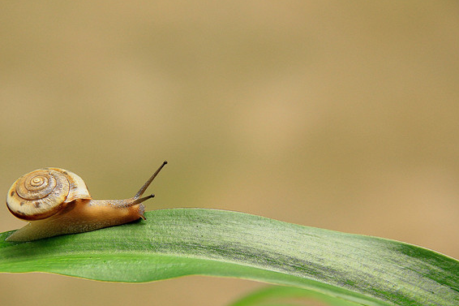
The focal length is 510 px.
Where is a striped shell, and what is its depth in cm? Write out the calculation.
Pixel: (45, 193)
Opposite edges: (6, 203), (84, 183)
Size in the image = sqrt((84 - 6)^2 + (203 - 183)^2) = 81 px
Physical size: about 1.5 cm
Depth = focal length * physical size / size in the image = 510 * 1.5 / 81 = 9.4 cm
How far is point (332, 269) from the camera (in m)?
0.072
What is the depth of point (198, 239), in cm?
8.0
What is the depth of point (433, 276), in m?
0.069
